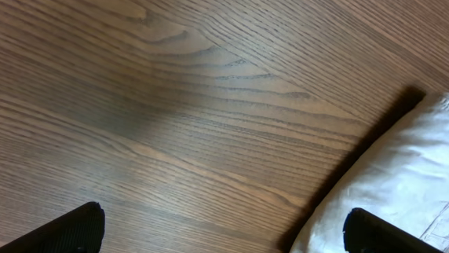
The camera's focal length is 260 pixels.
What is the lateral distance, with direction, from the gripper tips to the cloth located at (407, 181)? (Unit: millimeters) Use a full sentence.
I need to move sideways to line up with the cloth located at (407, 181), and the move is 210mm right.

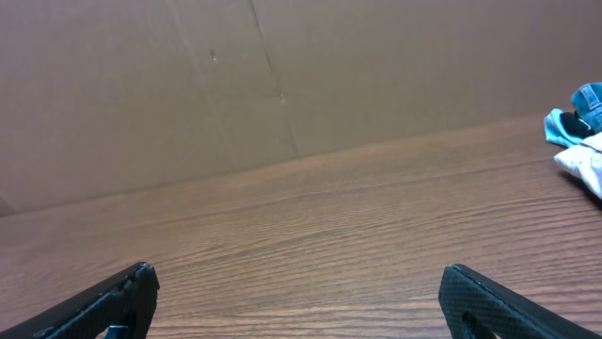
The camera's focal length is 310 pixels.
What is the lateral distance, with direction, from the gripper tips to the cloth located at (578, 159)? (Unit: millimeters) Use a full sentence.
I need to move sideways to line up with the cloth located at (578, 159), and the move is 320mm right.

